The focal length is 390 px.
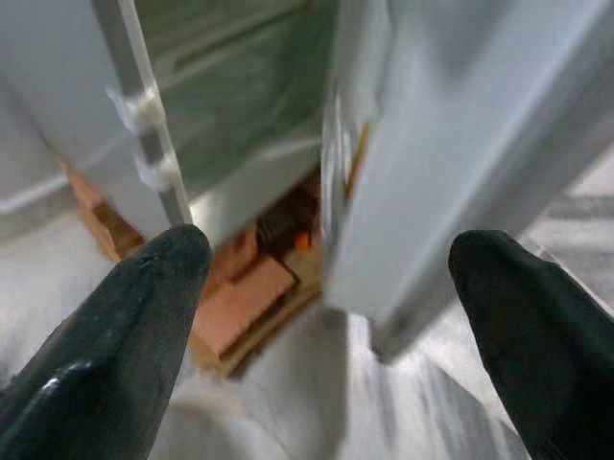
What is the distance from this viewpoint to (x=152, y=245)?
8.4 cm

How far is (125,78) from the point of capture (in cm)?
30.0

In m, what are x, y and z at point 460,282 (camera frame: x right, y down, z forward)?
(0.039, 0.014, 0.098)

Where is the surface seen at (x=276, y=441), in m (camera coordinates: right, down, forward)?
(-0.053, 0.385, 0.680)

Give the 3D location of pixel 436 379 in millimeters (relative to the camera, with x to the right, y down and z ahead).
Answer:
(259, 309, 763)

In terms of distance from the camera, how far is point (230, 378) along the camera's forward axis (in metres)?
0.730

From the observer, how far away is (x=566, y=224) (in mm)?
1006

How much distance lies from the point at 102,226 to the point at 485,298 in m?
0.783

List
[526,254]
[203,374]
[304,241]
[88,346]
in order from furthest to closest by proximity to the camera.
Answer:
[304,241]
[203,374]
[526,254]
[88,346]

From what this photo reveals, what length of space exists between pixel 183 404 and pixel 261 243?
34.2 cm

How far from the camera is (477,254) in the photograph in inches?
3.54

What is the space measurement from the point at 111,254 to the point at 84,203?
146 millimetres

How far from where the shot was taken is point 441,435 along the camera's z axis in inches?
27.85

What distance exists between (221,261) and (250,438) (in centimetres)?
32.1

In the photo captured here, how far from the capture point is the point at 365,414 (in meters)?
0.718

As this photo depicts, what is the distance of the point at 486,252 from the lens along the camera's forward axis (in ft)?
0.283

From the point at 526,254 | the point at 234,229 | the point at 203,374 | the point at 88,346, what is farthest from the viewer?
the point at 203,374

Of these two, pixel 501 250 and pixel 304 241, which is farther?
pixel 304 241

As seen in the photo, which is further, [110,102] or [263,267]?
[263,267]

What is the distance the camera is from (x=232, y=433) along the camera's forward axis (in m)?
0.680

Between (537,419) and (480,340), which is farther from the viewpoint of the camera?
(480,340)

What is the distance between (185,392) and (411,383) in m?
0.435

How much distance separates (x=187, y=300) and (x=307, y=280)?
763 mm
